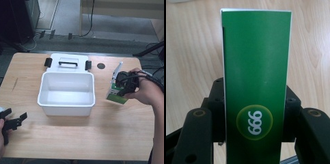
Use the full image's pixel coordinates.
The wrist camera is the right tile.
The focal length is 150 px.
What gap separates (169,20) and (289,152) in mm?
326

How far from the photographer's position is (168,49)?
215 mm

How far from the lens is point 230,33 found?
0.063m

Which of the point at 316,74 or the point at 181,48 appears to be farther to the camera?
the point at 316,74

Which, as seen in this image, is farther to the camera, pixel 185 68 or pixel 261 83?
pixel 185 68

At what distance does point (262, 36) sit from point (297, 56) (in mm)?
229

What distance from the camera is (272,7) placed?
248mm

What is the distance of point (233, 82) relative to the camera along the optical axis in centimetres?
6.8

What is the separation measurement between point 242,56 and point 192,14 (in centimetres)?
19.4

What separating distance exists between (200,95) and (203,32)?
0.101 m

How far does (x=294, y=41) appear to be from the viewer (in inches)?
10.60

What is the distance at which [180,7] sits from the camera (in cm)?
21.0

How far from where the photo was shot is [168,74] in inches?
8.70

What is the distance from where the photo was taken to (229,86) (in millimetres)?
69

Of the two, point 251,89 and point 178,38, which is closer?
point 251,89

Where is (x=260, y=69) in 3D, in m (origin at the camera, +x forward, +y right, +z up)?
(0.068, 0.005, 0.005)

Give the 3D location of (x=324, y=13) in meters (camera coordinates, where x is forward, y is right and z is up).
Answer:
(0.276, 0.135, 0.123)
